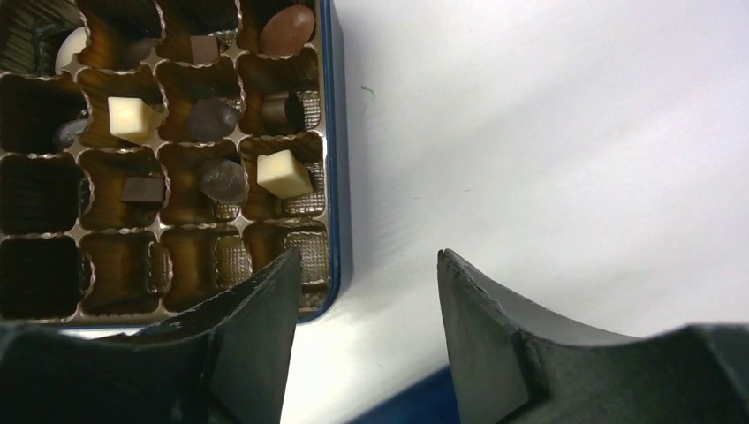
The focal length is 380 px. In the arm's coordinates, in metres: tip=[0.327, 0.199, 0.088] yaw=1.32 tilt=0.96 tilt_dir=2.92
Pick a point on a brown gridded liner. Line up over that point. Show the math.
Brown gridded liner: pixel (110, 262)
Spot straight below the gripper: (376, 250)
Gap right in the picture ≈ -0.145 m
Gap up in the picture ≈ -0.006 m
Picture right, in the arm's axes = (cos(yaw), sin(yaw)) = (cos(1.32), sin(1.32)) = (0.248, 0.969)
Picture up, in the arm's axes = (-sin(yaw), cos(yaw)) = (-0.969, 0.248)
Move = gap right × picture right + gap up × picture up = -0.145 × (0.248, 0.969) + (-0.006) × (-0.969, 0.248) = (-0.030, -0.142) m
Goal = tip + move = (0.327, 0.199) + (-0.030, -0.142) = (0.297, 0.057) m
Length of the move = √((-0.030)² + (-0.142)²) = 0.145 m
Lined up before the move (within 0.02 m)? 0.145 ≥ 0.02, so no
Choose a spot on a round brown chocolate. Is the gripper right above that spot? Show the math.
Round brown chocolate: pixel (290, 26)
Spot straight below the gripper: (376, 250)
Gap right in the picture ≈ -0.048 m
Gap up in the picture ≈ 0.126 m
Picture right, in the arm's axes = (cos(yaw), sin(yaw)) = (cos(1.32), sin(1.32)) = (0.248, 0.969)
Picture up, in the arm's axes = (-sin(yaw), cos(yaw)) = (-0.969, 0.248)
Move = gap right × picture right + gap up × picture up = -0.048 × (0.248, 0.969) + 0.126 × (-0.969, 0.248) = (-0.134, -0.015) m
Goal = tip + move = (0.327, 0.199) + (-0.134, -0.015) = (0.193, 0.184) m
Length of the move = √((-0.134)² + (-0.015)²) = 0.135 m
Lined up (within 0.02 m)? 0.135 ≥ 0.02, so no
